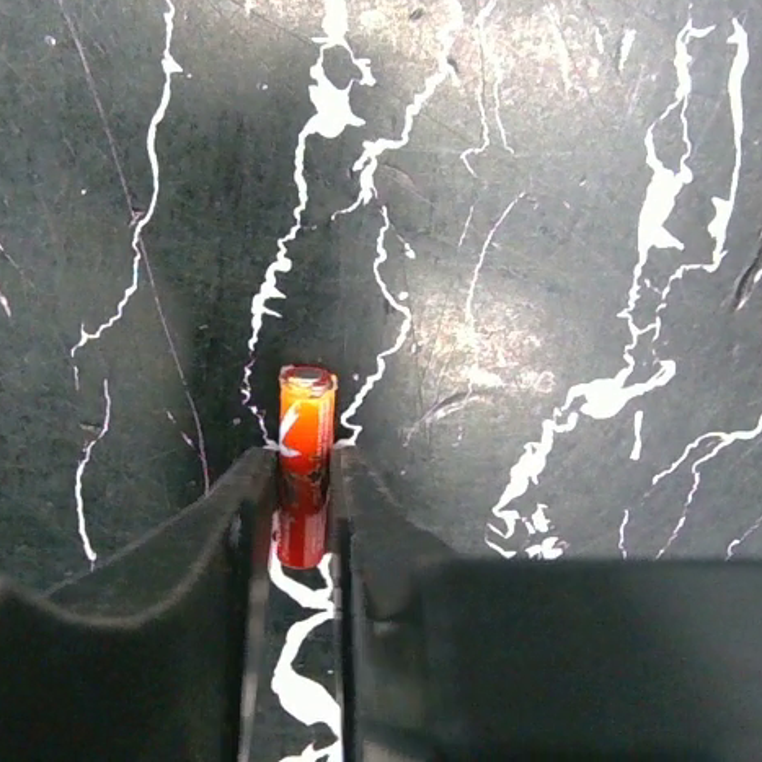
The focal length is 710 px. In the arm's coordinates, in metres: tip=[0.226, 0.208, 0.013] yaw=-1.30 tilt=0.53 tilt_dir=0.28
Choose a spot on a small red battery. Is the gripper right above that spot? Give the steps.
Small red battery: pixel (305, 407)
Where the gripper would land: (298, 461)
Gap right in the picture: about 0.002 m
Gap up in the picture: about 0.015 m
Picture right, in the arm's axes = (cos(yaw), sin(yaw)) = (cos(-1.30), sin(-1.30)) = (0.267, -0.964)
Picture up, in the arm's axes = (-sin(yaw), cos(yaw)) = (0.964, 0.267)
Move = gap right * picture right + gap up * picture up = 0.002 * (0.267, -0.964) + 0.015 * (0.964, 0.267) = (0.015, 0.002) m
Goal = tip + move = (0.226, 0.208) + (0.015, 0.002) = (0.241, 0.210) m
Distance to move = sqrt(0.015^2 + 0.002^2) = 0.015 m
Lined up (within 0.02 m)? 0.015 < 0.02, so yes
